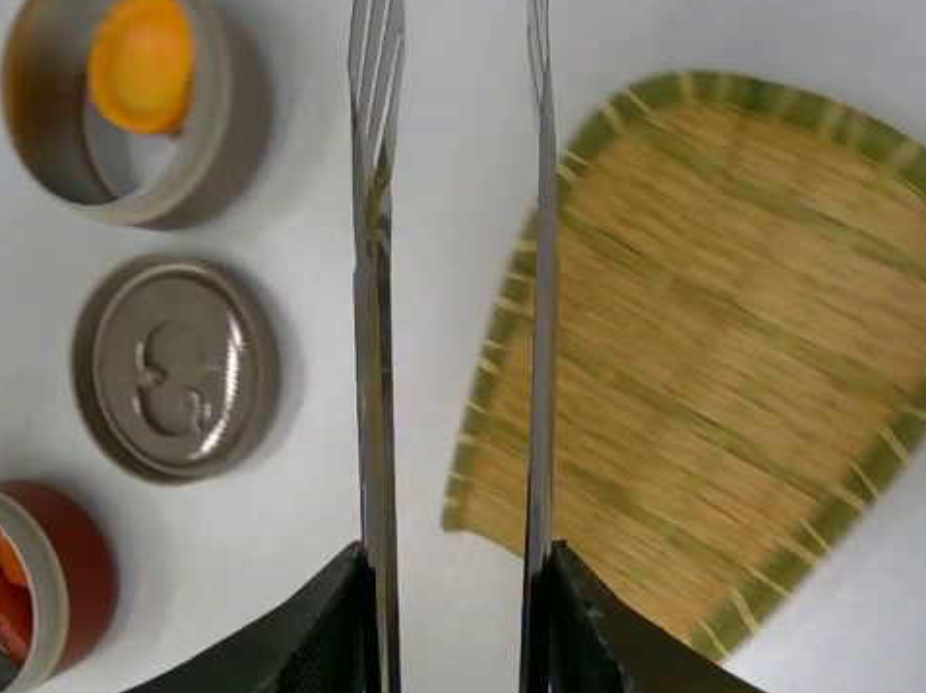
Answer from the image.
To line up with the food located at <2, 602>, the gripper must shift left.
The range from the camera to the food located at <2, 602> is 40 cm.
